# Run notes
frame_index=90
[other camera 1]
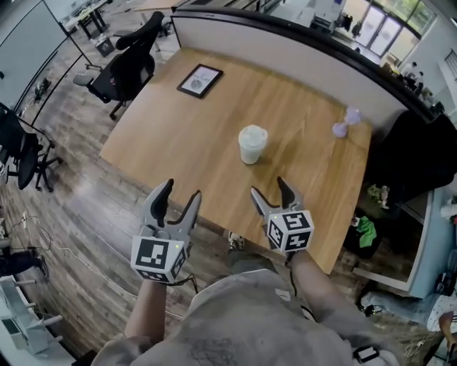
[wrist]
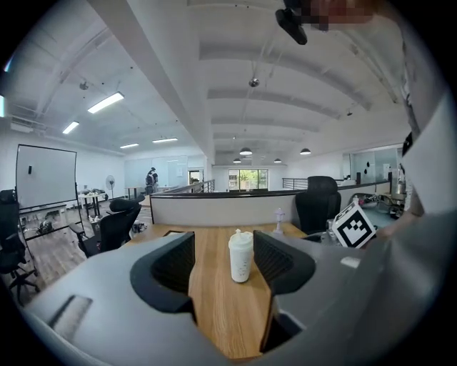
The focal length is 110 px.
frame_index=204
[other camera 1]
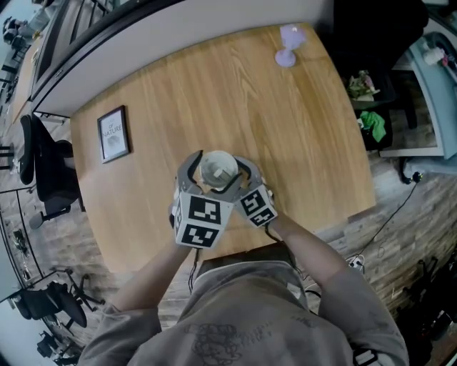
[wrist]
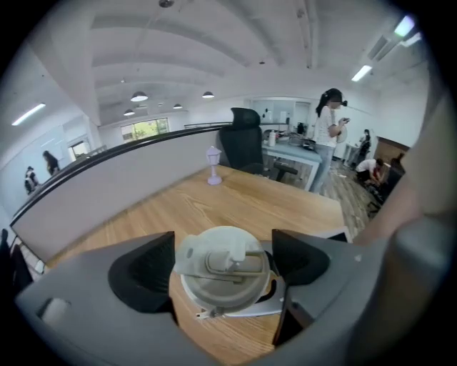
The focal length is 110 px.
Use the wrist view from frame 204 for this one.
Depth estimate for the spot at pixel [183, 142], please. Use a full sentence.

The camera is separated from the spot at pixel [183, 142] by 57 centimeters.

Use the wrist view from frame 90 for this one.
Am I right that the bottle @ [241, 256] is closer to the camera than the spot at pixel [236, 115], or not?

yes

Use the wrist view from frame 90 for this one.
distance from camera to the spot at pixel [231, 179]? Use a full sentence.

The image puts the spot at pixel [231, 179] at a depth of 659 centimeters.

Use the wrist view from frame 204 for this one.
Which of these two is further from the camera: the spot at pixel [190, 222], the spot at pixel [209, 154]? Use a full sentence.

As for the spot at pixel [190, 222] and the spot at pixel [209, 154], the farther away is the spot at pixel [209, 154].

